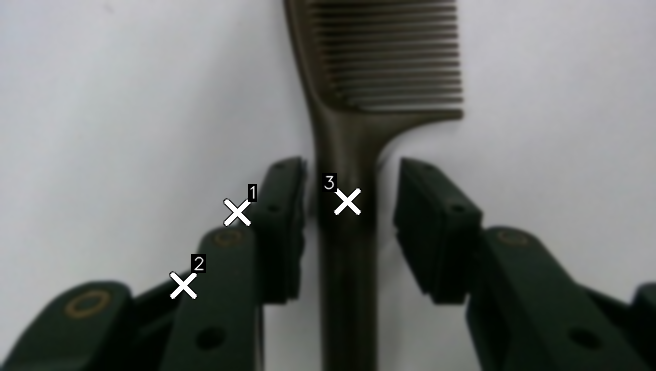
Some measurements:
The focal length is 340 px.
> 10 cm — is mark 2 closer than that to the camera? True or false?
true
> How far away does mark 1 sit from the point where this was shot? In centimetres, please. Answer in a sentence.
Looking through the camera, mark 1 is about 10.9 cm away.
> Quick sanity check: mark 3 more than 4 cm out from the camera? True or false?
true
